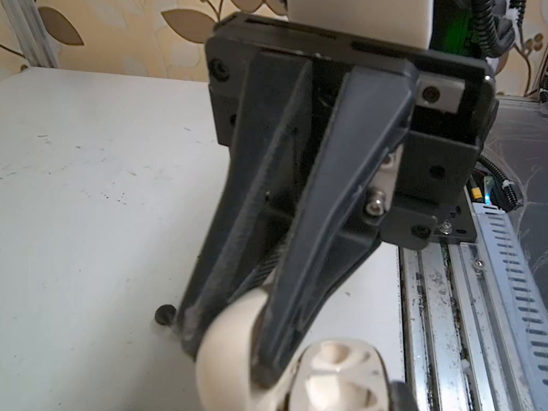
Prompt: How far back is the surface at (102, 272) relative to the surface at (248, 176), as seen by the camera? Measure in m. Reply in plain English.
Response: Looks like 0.283 meters.

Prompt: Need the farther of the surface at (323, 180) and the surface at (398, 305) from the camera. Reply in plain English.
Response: Looks like the surface at (398, 305).

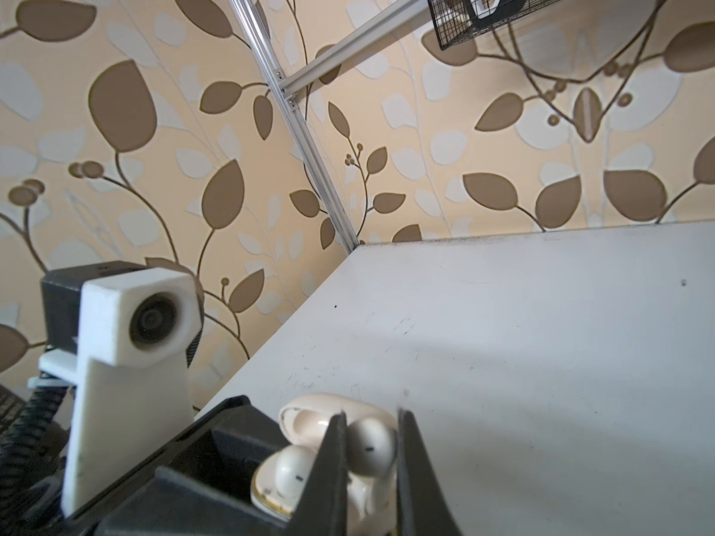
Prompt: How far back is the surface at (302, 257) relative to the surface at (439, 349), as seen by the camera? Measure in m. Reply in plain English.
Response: Looks like 0.380 meters.

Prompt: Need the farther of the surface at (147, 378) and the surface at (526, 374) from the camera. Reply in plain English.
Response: Looks like the surface at (526, 374).

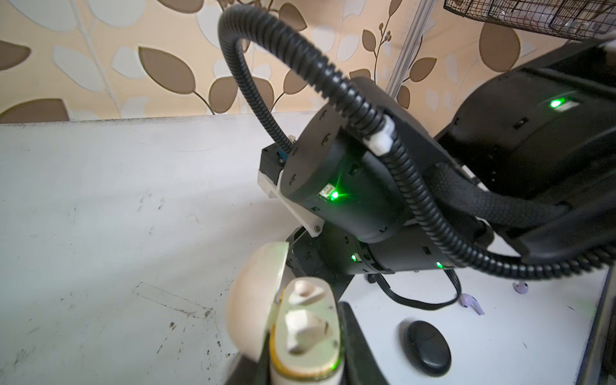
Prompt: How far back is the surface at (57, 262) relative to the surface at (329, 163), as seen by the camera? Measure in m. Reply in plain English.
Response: Looks like 0.143 meters.

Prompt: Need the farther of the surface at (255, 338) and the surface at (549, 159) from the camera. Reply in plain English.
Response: Looks like the surface at (549, 159).

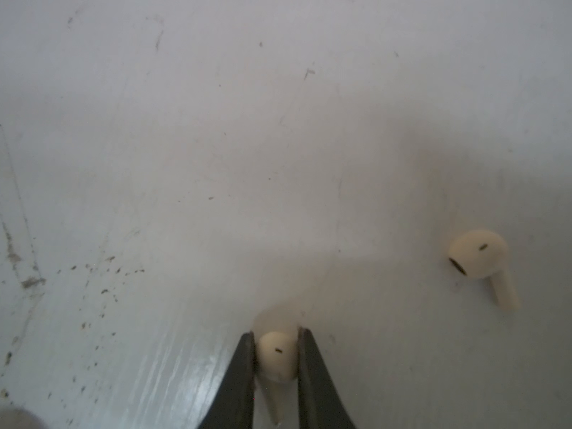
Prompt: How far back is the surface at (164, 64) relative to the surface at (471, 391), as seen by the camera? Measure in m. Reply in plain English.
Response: Looks like 0.023 meters.

